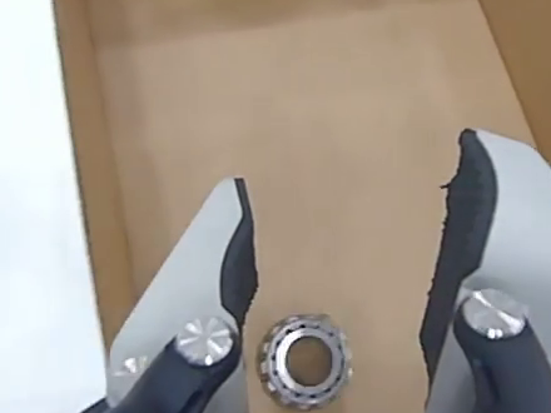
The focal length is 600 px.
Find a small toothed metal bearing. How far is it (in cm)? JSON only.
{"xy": [304, 362], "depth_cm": 23.8}
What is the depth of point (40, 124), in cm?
26.7
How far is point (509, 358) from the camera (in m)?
0.080
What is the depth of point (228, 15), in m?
0.291
